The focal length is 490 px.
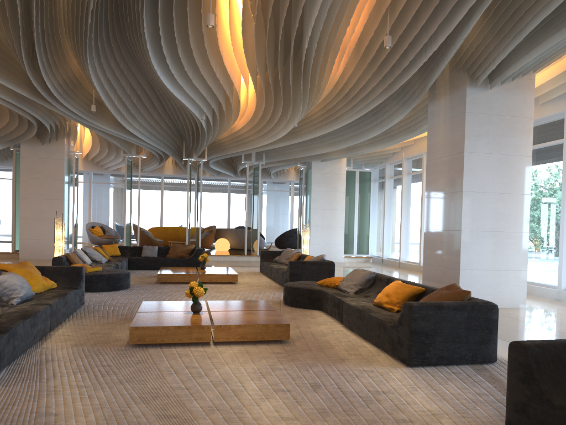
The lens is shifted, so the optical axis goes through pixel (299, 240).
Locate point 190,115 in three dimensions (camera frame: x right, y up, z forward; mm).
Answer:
(-2537, 2917, 11410)

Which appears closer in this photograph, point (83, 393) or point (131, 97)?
point (83, 393)

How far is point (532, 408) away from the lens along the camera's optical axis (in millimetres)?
2805

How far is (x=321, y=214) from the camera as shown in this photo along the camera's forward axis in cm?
1721

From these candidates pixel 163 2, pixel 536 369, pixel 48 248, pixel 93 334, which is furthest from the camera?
pixel 48 248

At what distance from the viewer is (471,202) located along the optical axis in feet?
25.7

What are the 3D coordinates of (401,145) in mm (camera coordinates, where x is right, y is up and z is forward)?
(3193, 2983, 15408)

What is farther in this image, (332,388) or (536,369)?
(332,388)

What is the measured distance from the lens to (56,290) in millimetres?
6576

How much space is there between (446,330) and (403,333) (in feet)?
1.26

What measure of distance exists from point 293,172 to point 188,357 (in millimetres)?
20229

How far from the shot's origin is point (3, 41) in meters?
7.19

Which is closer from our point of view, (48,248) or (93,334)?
(93,334)

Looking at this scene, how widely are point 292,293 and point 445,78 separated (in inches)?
178

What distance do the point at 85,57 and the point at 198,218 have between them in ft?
33.1

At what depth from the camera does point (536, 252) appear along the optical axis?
32.6 feet

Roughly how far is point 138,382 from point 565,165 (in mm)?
8353

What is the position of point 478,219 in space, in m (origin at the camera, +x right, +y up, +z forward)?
(2.87, 0.34, 7.88)

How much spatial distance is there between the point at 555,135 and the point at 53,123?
1176 cm

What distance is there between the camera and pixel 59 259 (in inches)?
347

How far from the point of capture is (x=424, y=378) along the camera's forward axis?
408cm

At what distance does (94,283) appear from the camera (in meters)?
8.43

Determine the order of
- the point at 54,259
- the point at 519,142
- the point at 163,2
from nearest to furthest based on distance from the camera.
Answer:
the point at 163,2 < the point at 519,142 < the point at 54,259
